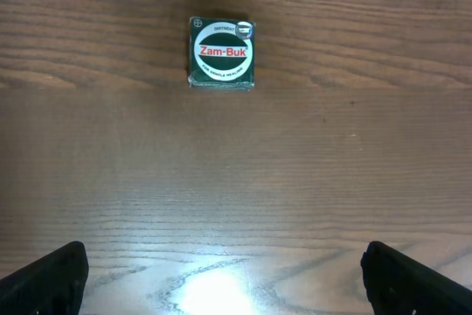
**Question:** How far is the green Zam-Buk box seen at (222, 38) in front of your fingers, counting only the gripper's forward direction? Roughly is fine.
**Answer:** Around 22 centimeters

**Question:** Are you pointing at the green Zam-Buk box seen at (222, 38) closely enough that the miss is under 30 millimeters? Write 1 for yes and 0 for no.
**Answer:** 0

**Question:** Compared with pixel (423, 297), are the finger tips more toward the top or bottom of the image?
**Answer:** Top

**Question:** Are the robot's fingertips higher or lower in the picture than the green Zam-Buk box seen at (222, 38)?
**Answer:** Lower

